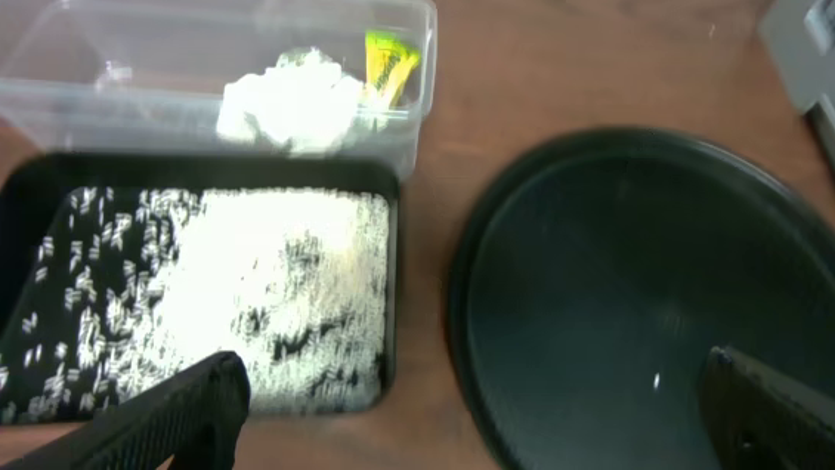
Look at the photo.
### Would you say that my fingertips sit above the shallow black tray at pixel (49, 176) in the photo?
No

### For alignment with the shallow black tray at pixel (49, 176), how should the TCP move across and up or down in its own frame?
Left by 316 millimeters / down by 64 millimeters

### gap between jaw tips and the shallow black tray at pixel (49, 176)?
Approximately 409 millimeters

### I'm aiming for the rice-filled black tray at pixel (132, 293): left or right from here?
Left

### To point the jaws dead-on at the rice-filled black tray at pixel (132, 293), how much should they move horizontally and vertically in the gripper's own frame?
Left by 243 millimeters / down by 132 millimeters

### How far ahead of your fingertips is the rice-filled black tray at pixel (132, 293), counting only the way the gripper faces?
Approximately 202 millimeters

